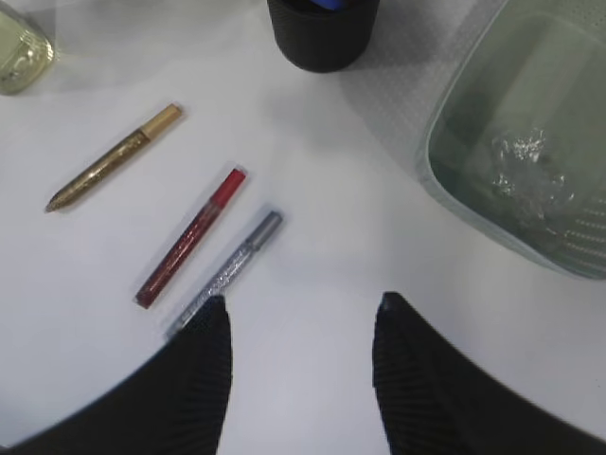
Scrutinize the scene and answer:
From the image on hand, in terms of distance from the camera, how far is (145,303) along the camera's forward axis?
36.5cm

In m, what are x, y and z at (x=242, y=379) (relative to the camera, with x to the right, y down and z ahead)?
(-0.049, 0.133, 0.367)

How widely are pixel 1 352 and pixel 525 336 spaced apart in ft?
1.358

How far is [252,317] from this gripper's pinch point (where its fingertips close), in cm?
25.8

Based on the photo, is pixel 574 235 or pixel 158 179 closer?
pixel 574 235

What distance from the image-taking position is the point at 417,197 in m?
0.369

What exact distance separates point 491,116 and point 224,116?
0.211 metres

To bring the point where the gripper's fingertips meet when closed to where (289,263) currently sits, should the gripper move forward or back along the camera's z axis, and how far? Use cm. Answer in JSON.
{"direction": "forward", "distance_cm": 24.9}

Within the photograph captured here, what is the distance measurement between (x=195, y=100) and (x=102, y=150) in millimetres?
85

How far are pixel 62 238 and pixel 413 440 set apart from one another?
1.185ft

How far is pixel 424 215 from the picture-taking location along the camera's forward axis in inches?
14.50

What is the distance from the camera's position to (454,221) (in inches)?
14.47

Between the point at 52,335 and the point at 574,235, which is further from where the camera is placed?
the point at 52,335

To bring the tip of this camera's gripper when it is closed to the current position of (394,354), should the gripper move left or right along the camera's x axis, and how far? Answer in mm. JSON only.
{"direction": "right", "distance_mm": 20}

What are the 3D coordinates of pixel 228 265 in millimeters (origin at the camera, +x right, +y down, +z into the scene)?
(-60, 44, 367)

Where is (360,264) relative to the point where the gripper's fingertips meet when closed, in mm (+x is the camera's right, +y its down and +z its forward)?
(45, 18, 247)

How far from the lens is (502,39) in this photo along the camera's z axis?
1.194ft

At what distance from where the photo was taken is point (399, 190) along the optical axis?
370mm

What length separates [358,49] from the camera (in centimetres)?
35.9

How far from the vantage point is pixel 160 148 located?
1.241 feet

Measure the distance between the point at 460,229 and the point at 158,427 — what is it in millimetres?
334

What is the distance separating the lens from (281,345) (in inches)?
14.45

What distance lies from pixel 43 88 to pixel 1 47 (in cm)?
5.3

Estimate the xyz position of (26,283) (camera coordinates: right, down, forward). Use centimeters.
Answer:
(-22.4, 5.9, 37.7)
